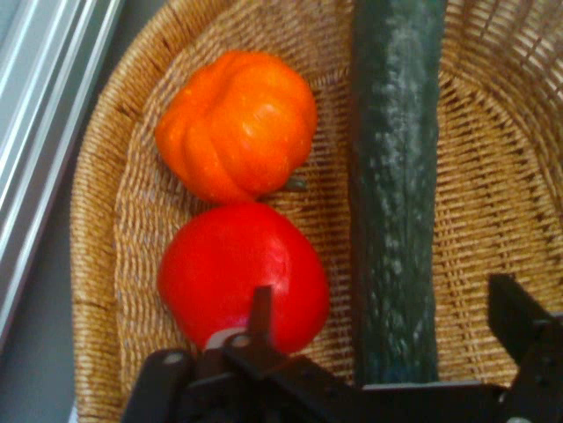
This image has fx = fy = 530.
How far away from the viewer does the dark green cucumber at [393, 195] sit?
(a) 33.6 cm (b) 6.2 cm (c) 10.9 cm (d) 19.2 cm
d
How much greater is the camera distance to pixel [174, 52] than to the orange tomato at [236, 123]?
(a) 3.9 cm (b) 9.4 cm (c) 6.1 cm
a
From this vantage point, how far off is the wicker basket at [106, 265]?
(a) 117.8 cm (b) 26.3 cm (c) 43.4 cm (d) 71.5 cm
b
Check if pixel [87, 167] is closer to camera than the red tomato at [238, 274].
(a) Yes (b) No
b
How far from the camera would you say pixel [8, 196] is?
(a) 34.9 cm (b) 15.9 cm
a
